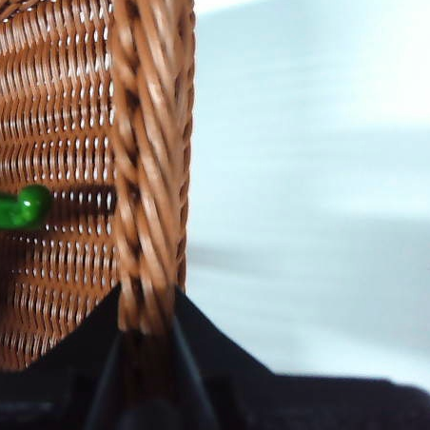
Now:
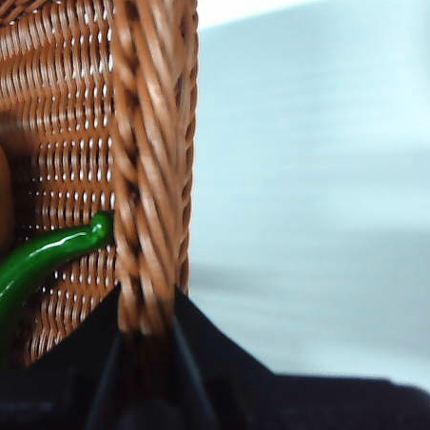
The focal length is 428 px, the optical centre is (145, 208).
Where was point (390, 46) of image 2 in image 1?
[417, 0]
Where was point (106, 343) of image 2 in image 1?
on the gripper
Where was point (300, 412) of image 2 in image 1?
on the gripper
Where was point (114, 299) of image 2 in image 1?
on the gripper
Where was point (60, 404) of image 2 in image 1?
on the gripper
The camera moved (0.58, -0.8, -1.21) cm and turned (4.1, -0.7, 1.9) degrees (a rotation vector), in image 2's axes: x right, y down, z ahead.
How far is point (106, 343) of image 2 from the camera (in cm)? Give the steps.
Same point in image 1: it moves with the camera, so can't triangulate
Estimated depth ≈ 9.1 cm
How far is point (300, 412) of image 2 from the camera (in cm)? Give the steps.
Same point in image 1: it moves with the camera, so can't triangulate
Estimated depth ≈ 5.3 cm
